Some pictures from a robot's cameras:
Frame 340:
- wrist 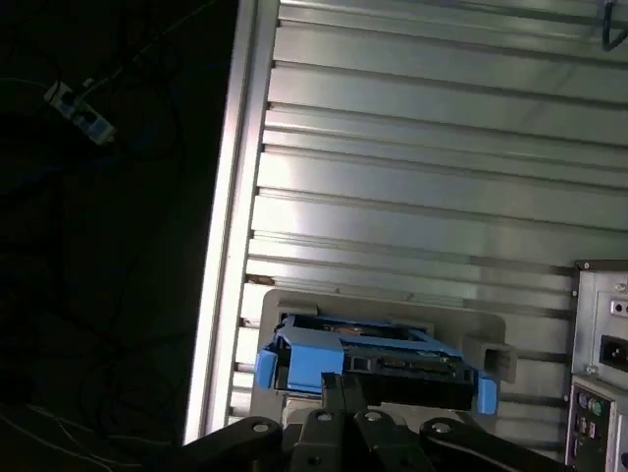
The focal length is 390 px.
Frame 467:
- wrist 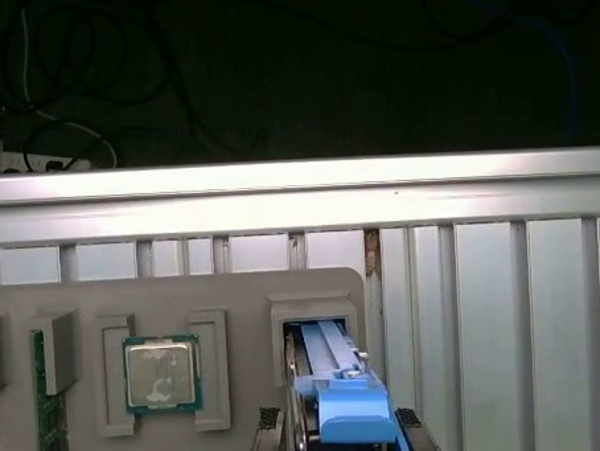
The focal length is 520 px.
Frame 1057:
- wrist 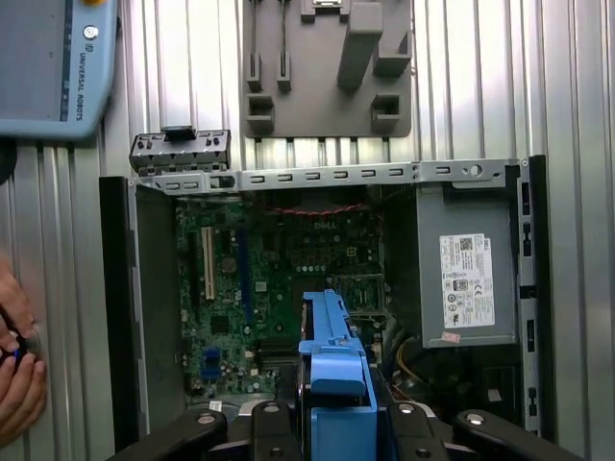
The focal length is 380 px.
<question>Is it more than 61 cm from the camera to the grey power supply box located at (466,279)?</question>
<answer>No.</answer>
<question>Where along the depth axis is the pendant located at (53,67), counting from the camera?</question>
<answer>44.5 cm.</answer>
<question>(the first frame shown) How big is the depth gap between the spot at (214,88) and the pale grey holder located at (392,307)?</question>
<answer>86.3 cm.</answer>
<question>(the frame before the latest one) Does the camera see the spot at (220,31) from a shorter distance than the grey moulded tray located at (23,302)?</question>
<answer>No.</answer>
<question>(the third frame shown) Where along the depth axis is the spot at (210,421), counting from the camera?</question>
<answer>10.2 cm.</answer>
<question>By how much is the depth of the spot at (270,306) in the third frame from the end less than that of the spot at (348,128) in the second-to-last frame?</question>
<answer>77.3 cm.</answer>
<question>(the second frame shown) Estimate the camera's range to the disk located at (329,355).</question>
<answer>18.2 cm.</answer>
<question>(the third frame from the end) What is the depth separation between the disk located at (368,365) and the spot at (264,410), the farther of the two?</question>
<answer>14.2 cm.</answer>
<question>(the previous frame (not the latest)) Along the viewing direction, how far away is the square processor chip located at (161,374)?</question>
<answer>25.7 cm.</answer>
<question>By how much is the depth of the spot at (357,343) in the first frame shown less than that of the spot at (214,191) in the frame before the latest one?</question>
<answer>5.7 cm.</answer>
